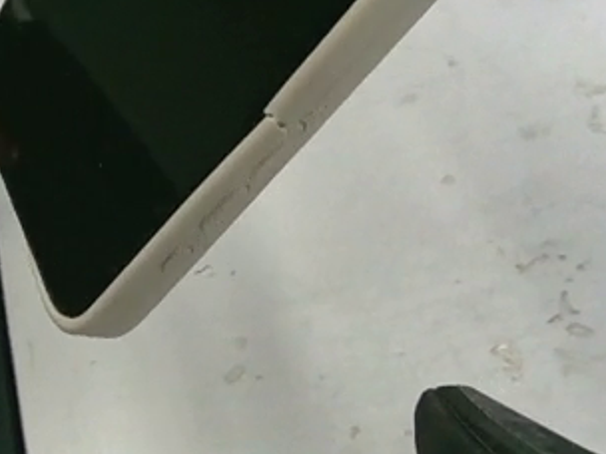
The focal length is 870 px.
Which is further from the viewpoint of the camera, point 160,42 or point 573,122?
point 573,122

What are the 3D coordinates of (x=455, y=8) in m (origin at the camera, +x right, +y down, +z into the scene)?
(0.083, -0.121, 0.511)

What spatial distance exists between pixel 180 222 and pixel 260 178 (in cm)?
1.6

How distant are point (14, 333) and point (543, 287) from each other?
26.4 cm

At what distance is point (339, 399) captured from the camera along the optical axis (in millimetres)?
392

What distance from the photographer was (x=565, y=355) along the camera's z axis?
0.387 metres

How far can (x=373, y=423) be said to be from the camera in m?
0.383

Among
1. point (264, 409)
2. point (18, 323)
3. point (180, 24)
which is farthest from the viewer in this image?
point (18, 323)

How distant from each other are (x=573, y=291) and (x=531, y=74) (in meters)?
0.130

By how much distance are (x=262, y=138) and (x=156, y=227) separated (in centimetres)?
2.7

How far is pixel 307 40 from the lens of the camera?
0.394ft

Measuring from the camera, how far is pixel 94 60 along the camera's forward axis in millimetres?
155

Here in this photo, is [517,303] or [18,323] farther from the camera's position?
[18,323]

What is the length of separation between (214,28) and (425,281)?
0.298 m

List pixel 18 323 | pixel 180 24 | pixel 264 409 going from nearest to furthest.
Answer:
1. pixel 180 24
2. pixel 264 409
3. pixel 18 323

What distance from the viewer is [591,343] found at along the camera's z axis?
0.388 m

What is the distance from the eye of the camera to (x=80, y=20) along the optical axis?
0.158 m

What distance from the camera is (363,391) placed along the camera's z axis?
1.284 ft

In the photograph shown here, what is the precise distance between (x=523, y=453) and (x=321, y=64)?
0.056 m

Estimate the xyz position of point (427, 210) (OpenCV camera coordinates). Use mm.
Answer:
(60, -8, 440)

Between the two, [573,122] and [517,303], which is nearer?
[517,303]

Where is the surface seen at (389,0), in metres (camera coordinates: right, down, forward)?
(0.011, -0.028, 0.114)

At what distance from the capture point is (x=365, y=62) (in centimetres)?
12.1
